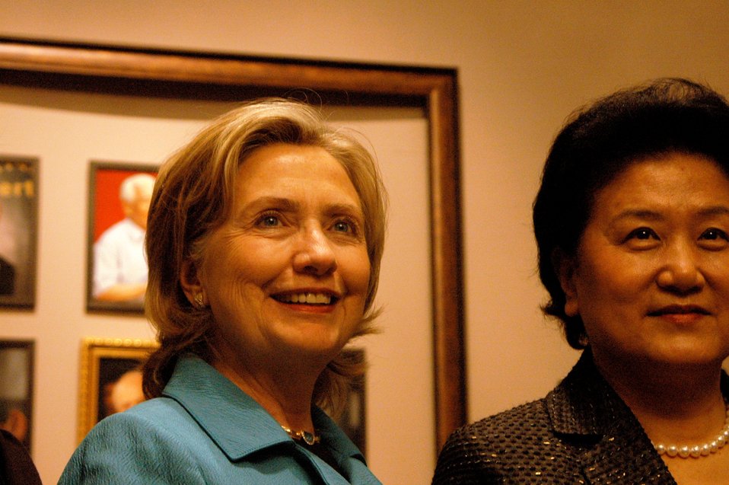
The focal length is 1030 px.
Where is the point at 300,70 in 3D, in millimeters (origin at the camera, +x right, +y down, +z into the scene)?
(-184, -493, 2969)

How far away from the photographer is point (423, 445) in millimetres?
2912

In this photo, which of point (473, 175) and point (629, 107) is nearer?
point (629, 107)

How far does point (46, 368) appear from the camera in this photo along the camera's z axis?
268 centimetres

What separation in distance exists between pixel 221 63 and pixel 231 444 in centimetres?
149

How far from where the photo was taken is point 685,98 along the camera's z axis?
1.94 metres

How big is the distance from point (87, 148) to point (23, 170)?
0.18 metres

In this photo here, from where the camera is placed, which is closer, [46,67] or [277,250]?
[277,250]

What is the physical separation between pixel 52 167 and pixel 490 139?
1.25 m

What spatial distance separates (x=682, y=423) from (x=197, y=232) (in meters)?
0.95

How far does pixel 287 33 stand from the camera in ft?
9.84

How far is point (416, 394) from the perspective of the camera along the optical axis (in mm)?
2930

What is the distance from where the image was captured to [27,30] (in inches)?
110

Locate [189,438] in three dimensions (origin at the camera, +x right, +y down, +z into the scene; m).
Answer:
(-0.28, 0.31, 1.64)

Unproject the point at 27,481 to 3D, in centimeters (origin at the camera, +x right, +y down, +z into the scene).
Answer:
(-60, 42, 183)

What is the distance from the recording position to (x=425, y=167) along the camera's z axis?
3.04 m

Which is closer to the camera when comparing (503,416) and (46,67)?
(503,416)

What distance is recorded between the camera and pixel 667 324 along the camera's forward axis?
176cm

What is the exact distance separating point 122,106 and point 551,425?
1.59m

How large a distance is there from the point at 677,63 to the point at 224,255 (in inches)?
77.8

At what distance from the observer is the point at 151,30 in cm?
290
